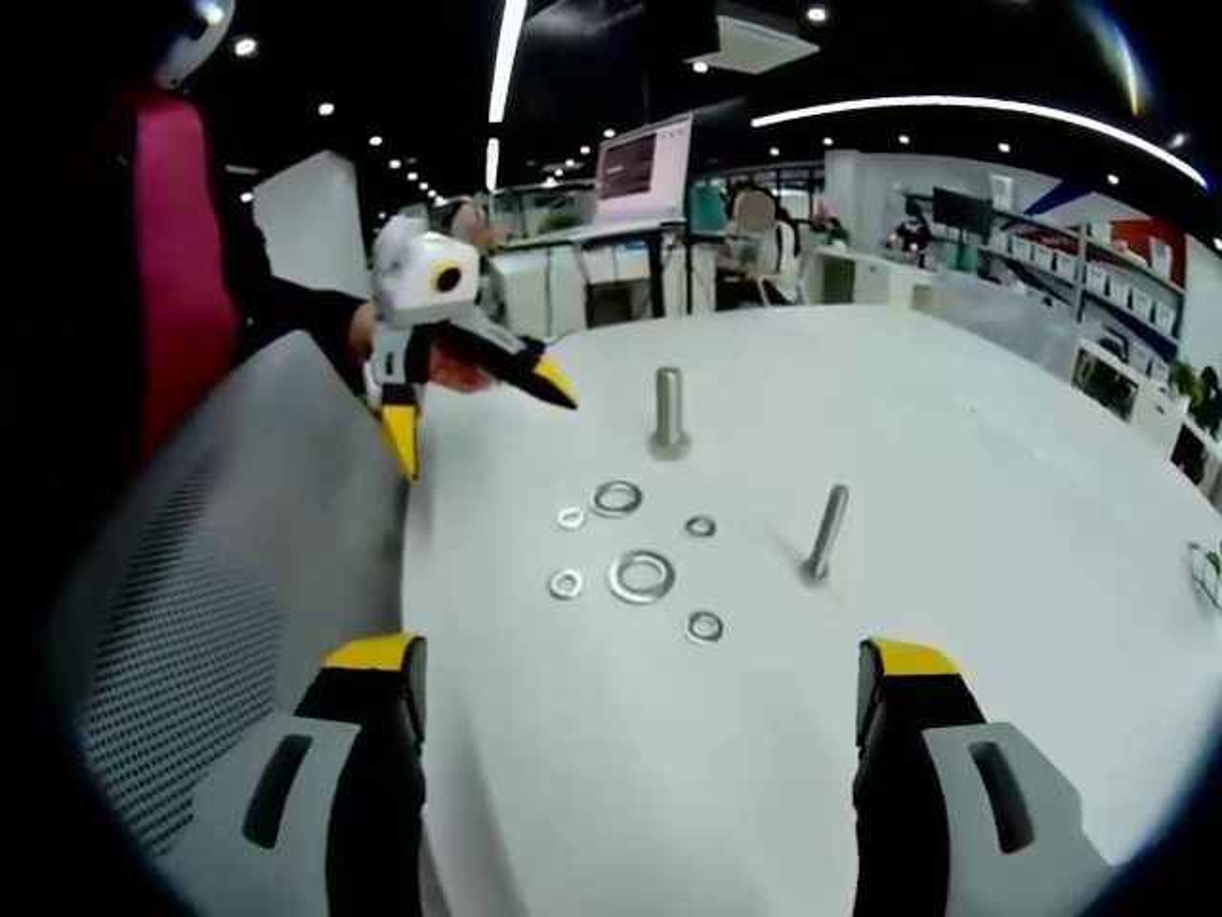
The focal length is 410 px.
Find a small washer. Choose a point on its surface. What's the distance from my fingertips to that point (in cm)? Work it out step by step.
Where the fingertips would meet: at (637, 652), depth ≈ 12.5 cm
Small washer: at (617, 497), depth ≈ 27.8 cm
Forward = object depth - fingertip depth = 27.8 - 12.5 = 15.3 cm
Right of the fingertips ≈ -1.0 cm
Down from the fingertips ≈ -4.1 cm
Straight-line distance = sqrt(forward^2 + right^2 + down^2) = sqrt(15.3^2 + (-1.0)^2 + (-4.1)^2) = 15.9 cm
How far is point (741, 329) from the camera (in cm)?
62.3
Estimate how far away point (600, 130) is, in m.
3.420
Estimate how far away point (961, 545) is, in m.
0.205
